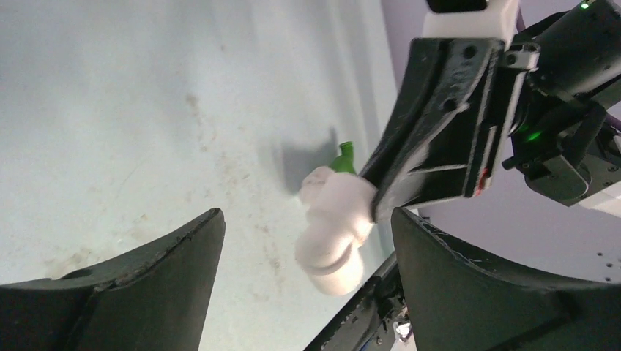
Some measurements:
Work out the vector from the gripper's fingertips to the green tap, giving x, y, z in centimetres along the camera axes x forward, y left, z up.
(26.8, -4.0, 3.3)
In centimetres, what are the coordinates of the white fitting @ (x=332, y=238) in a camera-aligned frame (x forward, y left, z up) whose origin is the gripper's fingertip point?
(1.6, -1.3, -1.5)
